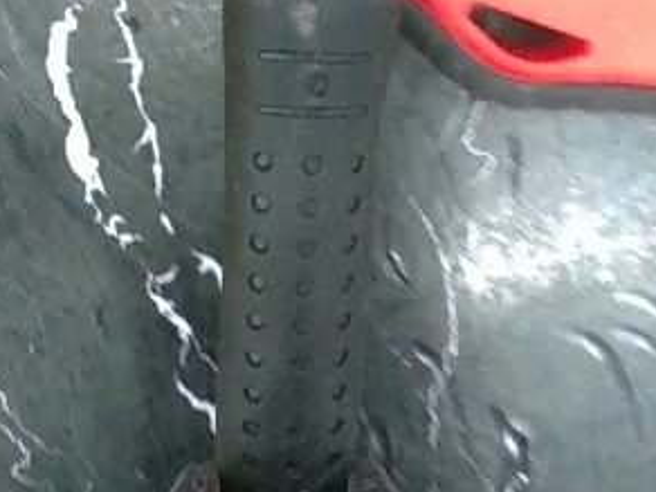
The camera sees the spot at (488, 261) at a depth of 15cm.
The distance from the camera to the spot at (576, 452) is 16cm.
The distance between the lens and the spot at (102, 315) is 16cm.
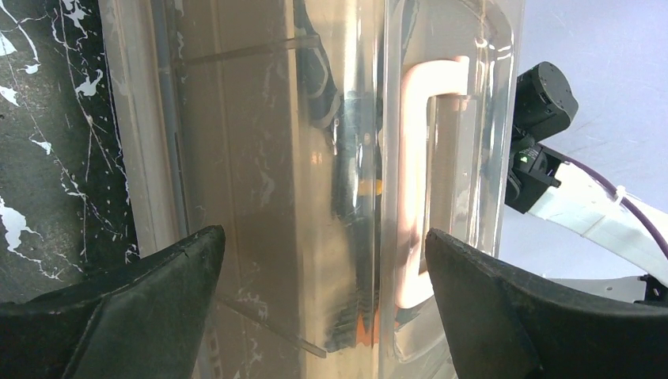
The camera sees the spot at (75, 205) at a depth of 23cm.
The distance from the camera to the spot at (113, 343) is 7cm.
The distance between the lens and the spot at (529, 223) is 80cm.
